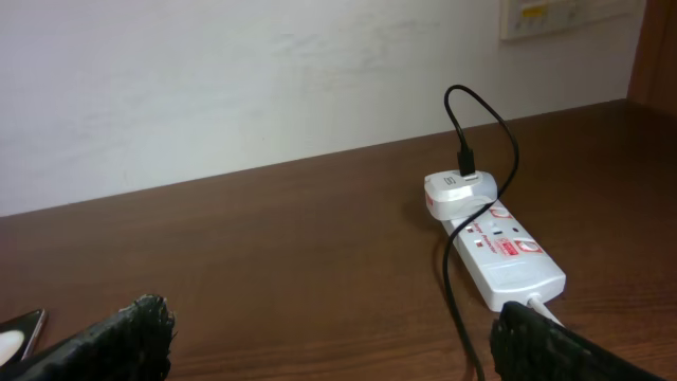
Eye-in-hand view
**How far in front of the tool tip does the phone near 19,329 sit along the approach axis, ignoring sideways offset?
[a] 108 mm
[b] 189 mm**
b

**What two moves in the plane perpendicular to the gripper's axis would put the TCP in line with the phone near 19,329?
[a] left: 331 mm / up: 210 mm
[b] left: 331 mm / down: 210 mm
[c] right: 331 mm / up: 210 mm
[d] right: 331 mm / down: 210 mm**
b

